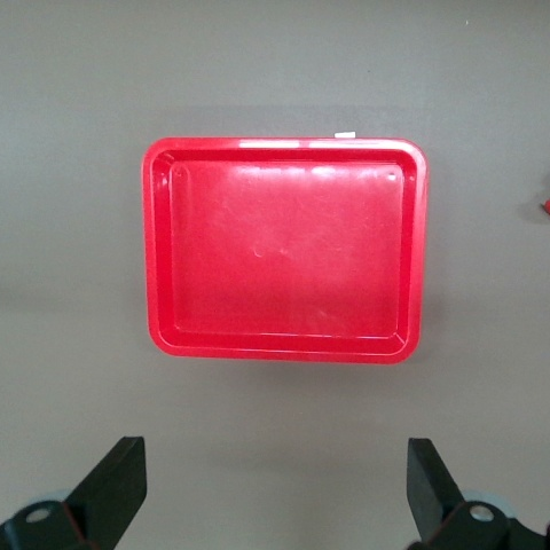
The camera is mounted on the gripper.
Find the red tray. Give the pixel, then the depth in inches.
x=284, y=246, 22.8 inches

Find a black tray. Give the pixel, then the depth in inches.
I don't see a black tray.

